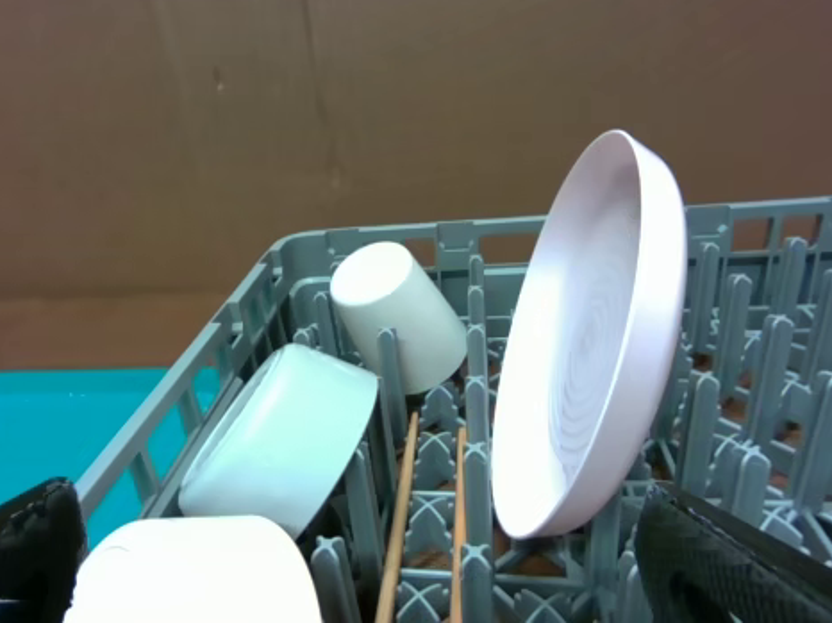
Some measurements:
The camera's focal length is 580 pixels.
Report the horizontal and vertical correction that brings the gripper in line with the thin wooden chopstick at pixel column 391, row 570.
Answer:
0.015 m right / 0.156 m down
